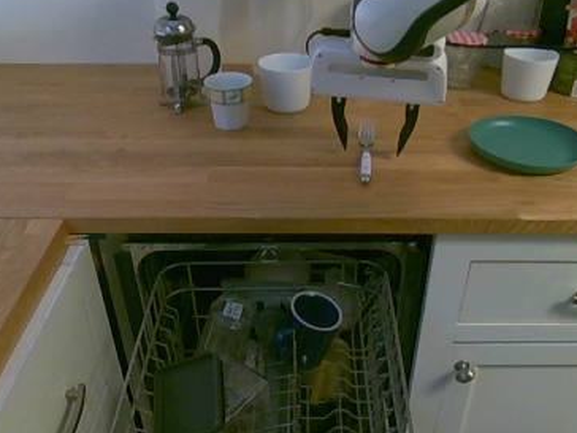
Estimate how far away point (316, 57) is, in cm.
89.5
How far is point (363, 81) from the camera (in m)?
0.90
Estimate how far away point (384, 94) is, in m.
0.91
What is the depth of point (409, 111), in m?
0.93
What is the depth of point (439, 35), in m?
0.73
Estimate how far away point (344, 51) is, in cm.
87.9
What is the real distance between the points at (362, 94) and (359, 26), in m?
0.21
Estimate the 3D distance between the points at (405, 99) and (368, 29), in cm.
21.8
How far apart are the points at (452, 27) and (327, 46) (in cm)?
20.2
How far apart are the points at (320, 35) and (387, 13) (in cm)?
21.8
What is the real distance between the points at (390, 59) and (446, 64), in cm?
17.5
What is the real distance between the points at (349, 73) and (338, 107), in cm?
6.2
